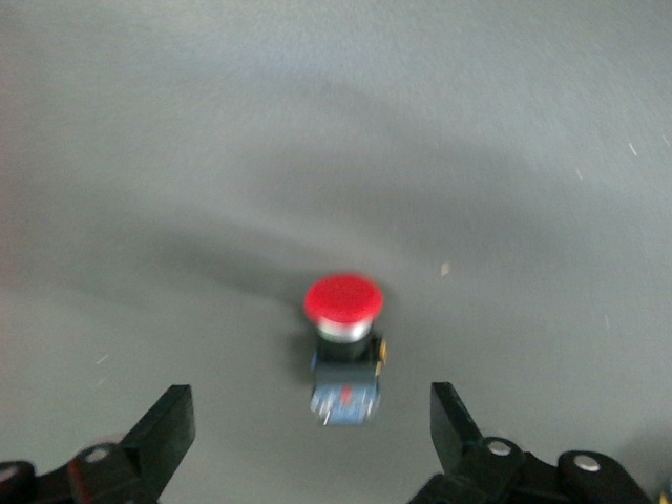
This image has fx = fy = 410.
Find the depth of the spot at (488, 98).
179 mm or so.

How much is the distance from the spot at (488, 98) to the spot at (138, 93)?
It's about 157 mm.

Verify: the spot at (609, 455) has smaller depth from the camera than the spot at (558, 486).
Nope

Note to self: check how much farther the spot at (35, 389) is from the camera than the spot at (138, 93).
Something like 74 mm.

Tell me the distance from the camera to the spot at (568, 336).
About 229 mm.

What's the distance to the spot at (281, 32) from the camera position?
170 mm, roughly.

